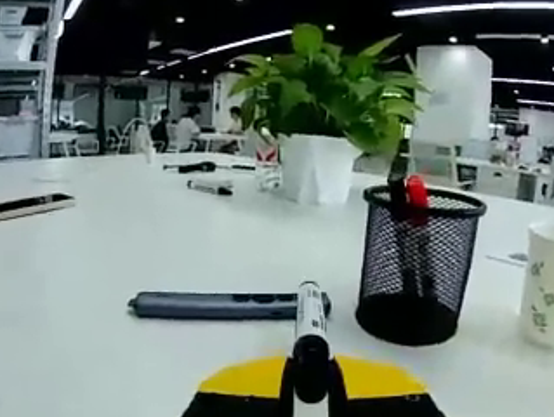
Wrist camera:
Prompt: Measure the straight-line distance from the spot at 47,68 to the spot at 37,291.
Options: 2002 mm | 7621 mm | 3906 mm
Response: 2002 mm

Prompt: Measure the straight-line distance from the spot at 122,285 to the spot at 447,372.
Options: 145 mm | 263 mm
Response: 263 mm

Prompt: Measure the straight-line distance from the spot at 315,353 to the spot at 535,348.
Options: 201 mm | 441 mm
Response: 201 mm

Prompt: Guess how far the spot at 535,348 is from the lens.
Options: 748 mm | 204 mm | 106 mm | 390 mm
Response: 204 mm

